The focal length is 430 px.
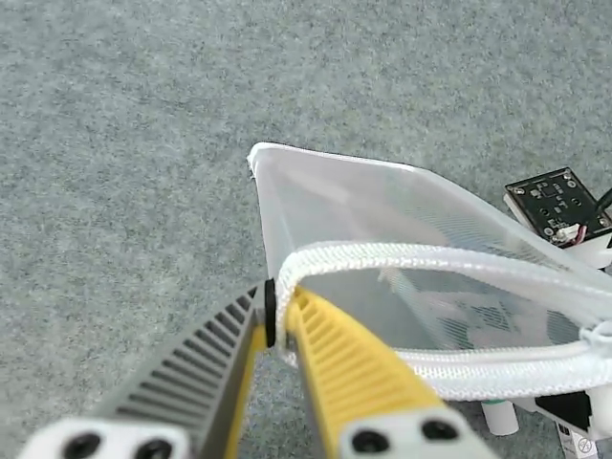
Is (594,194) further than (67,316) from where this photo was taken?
Yes

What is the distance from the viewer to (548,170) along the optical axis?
344mm

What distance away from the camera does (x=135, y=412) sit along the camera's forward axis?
0.080 metres

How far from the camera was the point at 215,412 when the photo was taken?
0.082m

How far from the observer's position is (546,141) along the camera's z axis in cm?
34.7

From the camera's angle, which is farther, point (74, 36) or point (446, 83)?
point (446, 83)

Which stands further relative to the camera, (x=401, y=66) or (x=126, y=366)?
(x=401, y=66)

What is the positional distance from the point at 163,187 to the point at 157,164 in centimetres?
1.7

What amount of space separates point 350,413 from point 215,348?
34mm

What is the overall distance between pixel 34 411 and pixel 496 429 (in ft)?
1.000

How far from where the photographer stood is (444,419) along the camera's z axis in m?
0.078

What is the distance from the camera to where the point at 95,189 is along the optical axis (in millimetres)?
293

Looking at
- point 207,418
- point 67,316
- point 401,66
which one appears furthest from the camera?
point 401,66

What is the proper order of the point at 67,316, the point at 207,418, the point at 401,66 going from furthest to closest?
the point at 401,66 > the point at 67,316 > the point at 207,418

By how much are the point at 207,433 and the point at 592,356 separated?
12.5 centimetres

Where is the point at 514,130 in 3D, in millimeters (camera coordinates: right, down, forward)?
(173, -75, 345)

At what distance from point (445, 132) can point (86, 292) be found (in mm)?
281

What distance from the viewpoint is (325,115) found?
32.4 cm

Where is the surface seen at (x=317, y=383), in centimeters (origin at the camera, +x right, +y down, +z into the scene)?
(0.5, 3.4, 9.4)

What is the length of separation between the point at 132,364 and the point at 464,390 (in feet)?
0.724

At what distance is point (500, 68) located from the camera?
0.350 metres

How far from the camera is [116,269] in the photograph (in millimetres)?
289

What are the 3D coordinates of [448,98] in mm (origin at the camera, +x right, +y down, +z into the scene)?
(119, -99, 340)
